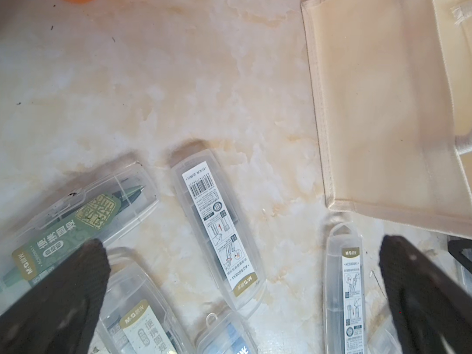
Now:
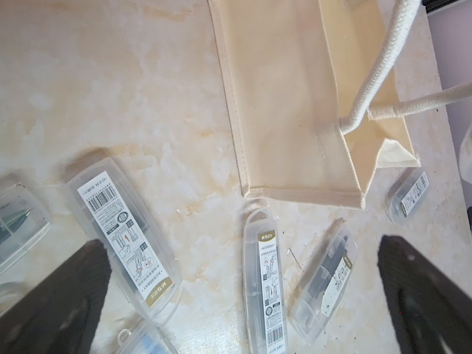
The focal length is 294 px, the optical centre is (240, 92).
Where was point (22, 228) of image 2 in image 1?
[136, 201]
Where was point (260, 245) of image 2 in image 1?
[343, 260]
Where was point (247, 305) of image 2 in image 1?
[326, 319]
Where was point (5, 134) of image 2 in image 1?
[127, 118]
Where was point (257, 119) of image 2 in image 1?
[348, 129]
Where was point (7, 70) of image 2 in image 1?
[132, 63]
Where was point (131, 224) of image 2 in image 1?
[224, 214]
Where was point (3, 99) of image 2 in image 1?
[128, 88]
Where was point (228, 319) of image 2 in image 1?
[306, 329]
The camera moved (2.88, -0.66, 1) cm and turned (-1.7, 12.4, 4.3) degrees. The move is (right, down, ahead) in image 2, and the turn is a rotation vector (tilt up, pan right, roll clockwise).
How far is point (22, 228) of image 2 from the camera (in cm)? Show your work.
Same point in image 1: (136, 201)
Lens distortion: small, but non-square pixels can throw off triangulation
Depth: about 20.9 cm
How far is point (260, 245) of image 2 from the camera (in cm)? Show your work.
Same point in image 1: (343, 260)
Lens distortion: small, but non-square pixels can throw off triangulation
Depth: about 31.3 cm
